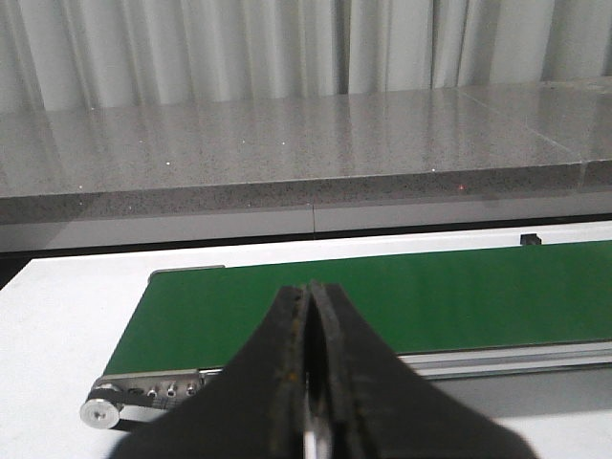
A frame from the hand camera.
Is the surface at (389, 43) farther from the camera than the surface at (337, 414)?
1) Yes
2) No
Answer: 1
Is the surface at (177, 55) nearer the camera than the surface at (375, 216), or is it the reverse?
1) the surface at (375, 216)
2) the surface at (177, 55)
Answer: 1
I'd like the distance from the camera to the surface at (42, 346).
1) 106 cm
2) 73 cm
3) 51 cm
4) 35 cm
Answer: 3
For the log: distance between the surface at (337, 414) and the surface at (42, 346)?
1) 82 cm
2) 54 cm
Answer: 2
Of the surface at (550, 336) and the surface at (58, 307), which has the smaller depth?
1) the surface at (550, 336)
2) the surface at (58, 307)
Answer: 1
